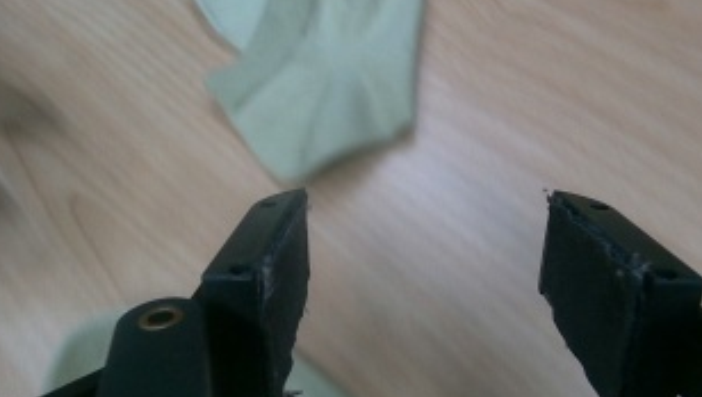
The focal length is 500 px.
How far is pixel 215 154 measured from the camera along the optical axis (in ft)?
0.633

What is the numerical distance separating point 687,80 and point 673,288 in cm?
16.3

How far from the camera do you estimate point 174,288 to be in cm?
17.1

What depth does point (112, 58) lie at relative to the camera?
219 millimetres

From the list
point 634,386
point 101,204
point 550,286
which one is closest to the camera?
point 634,386

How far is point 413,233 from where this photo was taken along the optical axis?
17.1 centimetres

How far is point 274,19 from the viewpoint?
0.205 metres

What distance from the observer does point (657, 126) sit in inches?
7.11

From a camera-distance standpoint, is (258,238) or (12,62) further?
(12,62)

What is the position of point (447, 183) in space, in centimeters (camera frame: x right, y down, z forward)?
(3.5, -0.5, 17.8)

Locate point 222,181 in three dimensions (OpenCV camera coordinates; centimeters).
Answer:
(-4.8, -0.6, 18.7)

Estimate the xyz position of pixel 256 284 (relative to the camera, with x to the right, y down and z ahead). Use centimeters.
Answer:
(-1.3, 1.2, 7.0)

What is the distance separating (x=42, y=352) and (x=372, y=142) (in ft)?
0.427

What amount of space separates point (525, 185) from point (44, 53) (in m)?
0.210

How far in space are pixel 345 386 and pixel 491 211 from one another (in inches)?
3.02

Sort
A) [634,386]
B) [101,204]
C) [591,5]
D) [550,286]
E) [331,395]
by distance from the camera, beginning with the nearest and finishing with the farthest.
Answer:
[634,386] < [550,286] < [331,395] < [101,204] < [591,5]

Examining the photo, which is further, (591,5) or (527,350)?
(591,5)

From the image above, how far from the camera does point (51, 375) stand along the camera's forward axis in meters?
0.162

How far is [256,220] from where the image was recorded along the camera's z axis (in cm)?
8.9

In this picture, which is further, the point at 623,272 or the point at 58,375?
the point at 58,375

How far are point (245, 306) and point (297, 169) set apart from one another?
115 mm

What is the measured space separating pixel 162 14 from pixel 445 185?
15.0 centimetres

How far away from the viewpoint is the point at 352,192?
181mm
